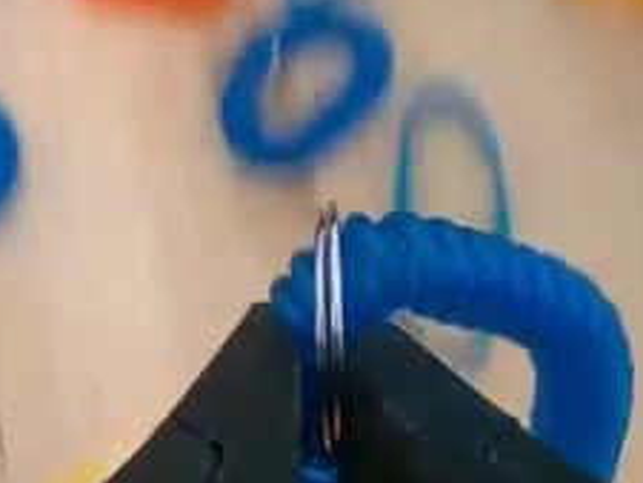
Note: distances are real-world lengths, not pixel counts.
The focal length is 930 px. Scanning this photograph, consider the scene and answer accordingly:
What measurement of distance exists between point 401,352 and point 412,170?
168 millimetres

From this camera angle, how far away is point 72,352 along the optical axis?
0.741 ft

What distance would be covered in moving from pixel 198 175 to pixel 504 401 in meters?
0.10

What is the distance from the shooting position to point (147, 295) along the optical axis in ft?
0.77

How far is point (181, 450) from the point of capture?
69mm

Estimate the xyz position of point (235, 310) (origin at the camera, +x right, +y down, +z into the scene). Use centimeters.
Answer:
(-2.2, 1.7, 23.4)

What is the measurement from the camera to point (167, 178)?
250 millimetres

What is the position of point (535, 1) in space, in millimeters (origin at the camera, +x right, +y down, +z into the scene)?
(65, -74, 287)

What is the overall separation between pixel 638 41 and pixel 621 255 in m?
0.07

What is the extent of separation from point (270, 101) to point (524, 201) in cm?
7.6

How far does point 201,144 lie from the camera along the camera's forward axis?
0.842 feet

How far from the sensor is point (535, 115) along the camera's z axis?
0.27 meters

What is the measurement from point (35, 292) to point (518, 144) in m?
0.14

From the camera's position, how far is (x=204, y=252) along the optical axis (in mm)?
241

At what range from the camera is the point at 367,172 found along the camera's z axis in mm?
255

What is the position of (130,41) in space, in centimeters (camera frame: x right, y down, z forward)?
(-5.8, -6.1, 27.2)

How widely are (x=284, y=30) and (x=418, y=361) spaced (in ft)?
0.66

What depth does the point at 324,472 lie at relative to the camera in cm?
9.6
